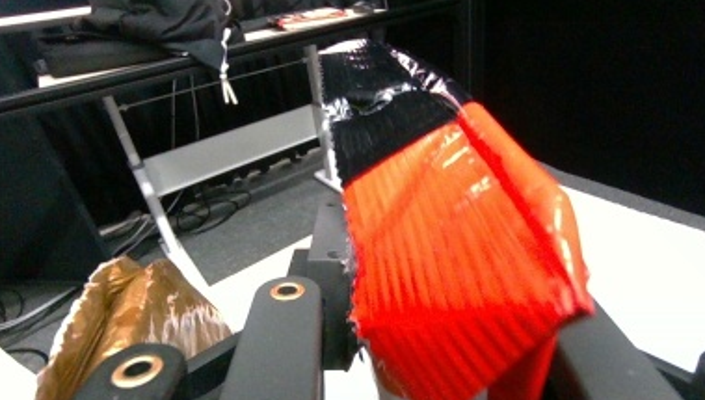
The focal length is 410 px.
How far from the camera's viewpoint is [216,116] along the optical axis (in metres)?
1.685

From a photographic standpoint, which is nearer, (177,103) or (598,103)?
(598,103)

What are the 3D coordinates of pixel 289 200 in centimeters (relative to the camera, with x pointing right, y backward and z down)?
(-28.3, -183.6, 0.0)

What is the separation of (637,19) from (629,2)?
46 mm

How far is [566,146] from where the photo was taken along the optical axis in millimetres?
1293

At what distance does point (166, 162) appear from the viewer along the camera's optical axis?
1475mm

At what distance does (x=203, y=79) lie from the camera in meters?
1.601

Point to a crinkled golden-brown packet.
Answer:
(127, 309)

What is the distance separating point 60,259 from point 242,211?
0.699 meters

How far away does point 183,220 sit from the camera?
175.3 centimetres

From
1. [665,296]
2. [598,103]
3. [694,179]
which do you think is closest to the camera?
[665,296]

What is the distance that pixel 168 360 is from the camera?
0.201 ft

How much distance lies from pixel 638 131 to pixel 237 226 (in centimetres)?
144.5

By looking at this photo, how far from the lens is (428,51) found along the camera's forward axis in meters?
1.346

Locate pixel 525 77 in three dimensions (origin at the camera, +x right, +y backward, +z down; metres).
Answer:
(0.570, -1.311, -0.404)

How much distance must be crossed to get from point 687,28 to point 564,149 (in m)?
0.457

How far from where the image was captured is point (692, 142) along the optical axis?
3.276 ft

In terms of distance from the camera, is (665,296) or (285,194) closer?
(665,296)
